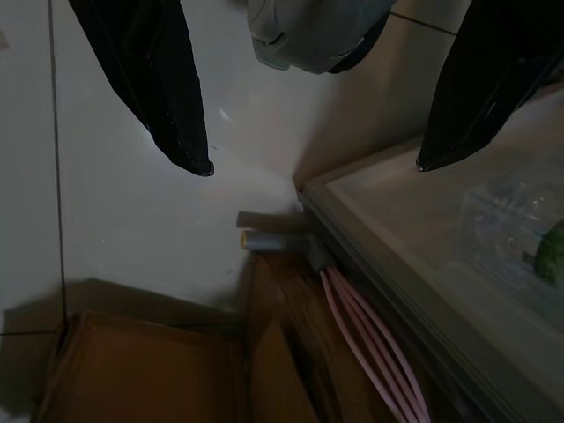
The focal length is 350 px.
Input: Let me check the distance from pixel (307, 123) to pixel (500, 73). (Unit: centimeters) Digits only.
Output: 46.4
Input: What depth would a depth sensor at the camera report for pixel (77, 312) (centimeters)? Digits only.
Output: 55.8
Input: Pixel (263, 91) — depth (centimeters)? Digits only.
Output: 48.4
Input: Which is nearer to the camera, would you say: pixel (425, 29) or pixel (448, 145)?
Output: pixel (448, 145)
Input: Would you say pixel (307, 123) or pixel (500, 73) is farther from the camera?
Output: pixel (307, 123)
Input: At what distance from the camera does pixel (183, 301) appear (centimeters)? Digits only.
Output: 60.8
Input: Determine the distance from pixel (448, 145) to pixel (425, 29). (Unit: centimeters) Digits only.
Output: 52.1
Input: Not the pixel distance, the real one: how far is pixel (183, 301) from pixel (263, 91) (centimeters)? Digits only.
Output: 37.4
